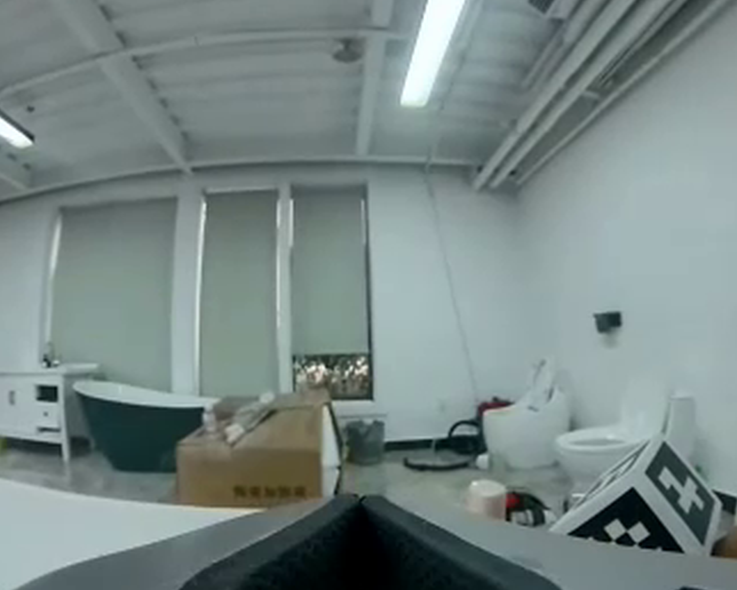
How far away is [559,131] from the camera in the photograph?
8.667 ft

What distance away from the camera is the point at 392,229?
3324 mm

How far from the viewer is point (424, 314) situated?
3191 mm

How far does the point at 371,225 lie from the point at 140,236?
233.9 centimetres

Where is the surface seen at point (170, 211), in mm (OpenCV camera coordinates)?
(-1988, -880, 3169)

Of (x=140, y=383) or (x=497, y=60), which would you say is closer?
(x=497, y=60)

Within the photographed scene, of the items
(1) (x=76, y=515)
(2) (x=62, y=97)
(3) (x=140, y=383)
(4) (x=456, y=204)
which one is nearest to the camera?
(1) (x=76, y=515)

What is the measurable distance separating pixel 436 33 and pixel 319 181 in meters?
1.92

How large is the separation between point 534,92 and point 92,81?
3.30 metres

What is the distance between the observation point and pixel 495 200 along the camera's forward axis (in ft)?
11.40

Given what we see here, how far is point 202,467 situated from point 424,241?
2.68 m

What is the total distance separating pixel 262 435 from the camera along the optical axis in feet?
5.13

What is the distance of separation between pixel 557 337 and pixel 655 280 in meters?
1.12

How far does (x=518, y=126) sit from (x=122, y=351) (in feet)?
13.22

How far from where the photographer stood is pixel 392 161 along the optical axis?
3.27 metres

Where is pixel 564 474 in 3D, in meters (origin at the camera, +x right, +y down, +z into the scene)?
(1.399, 1.238, 2.079)

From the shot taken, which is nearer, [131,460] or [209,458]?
[209,458]

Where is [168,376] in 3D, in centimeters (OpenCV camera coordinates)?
(-186.9, 73.9, 286.5)

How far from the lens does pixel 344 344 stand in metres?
3.18

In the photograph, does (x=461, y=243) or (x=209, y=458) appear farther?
(x=461, y=243)

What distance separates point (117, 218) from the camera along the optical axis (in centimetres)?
310.8

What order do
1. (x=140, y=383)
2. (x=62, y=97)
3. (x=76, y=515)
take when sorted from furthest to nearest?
(x=140, y=383) > (x=62, y=97) > (x=76, y=515)

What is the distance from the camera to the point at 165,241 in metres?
3.11
